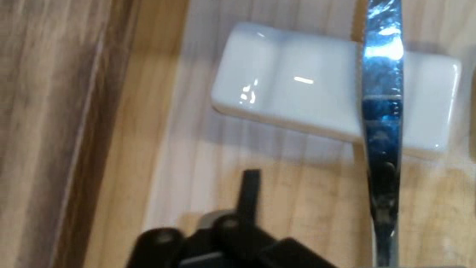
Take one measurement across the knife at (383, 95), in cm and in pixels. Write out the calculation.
Physical span ~ 1.6 cm
Endpoints: (362, 95), (402, 96)
Span in pixels = sqrt((402 - 362)**2 + (96 - 95)**2) = 40 px
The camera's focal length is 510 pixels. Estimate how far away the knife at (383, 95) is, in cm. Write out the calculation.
Depth = focal length * physical span / span in pixels = 510 * 1.6 / 40 = 20.4 cm
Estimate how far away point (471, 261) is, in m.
0.22
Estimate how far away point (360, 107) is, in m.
0.22
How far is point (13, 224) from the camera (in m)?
0.14
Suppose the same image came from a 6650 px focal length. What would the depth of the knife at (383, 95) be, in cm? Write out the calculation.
Depth = focal length * physical span / span in pixels = 6650 * 1.6 / 40 = 266.0 cm
